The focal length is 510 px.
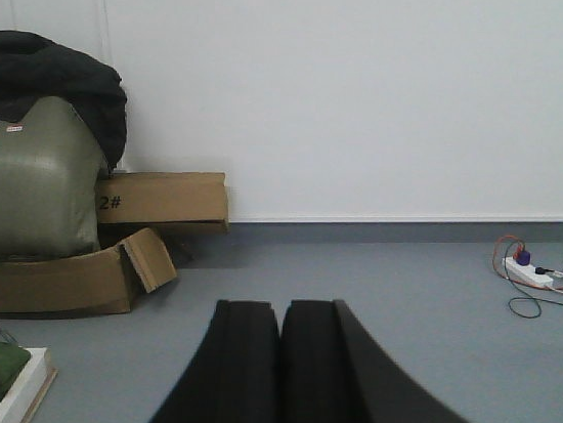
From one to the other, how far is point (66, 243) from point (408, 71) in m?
1.404

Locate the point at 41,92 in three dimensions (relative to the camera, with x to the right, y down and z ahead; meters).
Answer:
(-0.819, -0.407, 1.740)

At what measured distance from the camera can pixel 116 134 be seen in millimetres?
1901

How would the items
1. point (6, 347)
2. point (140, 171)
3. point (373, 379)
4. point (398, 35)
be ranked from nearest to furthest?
point (373, 379) → point (6, 347) → point (398, 35) → point (140, 171)

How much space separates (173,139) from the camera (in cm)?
209.8

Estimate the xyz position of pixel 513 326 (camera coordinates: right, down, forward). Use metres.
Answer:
(0.767, 0.380, 1.705)

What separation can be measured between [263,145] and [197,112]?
0.303m

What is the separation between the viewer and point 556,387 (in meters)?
1.436

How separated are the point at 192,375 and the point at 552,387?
1614 millimetres

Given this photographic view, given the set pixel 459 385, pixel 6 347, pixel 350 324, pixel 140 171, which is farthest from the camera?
pixel 140 171

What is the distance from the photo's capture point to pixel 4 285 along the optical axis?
1653 mm

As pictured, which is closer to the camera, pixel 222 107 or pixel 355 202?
pixel 222 107

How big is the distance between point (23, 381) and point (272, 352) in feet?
4.743

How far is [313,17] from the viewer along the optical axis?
6.313ft

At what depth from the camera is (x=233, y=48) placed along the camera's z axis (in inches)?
77.29

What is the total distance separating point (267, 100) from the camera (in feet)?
6.692

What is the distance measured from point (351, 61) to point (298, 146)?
39.8 cm

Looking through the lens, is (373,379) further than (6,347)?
No

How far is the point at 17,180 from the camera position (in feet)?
5.203

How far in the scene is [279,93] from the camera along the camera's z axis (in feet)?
6.658

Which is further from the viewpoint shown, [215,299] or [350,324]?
[215,299]

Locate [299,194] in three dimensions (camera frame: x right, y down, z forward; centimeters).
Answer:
(7.8, -7.6, 219.5)

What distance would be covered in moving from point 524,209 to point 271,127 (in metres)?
1.161
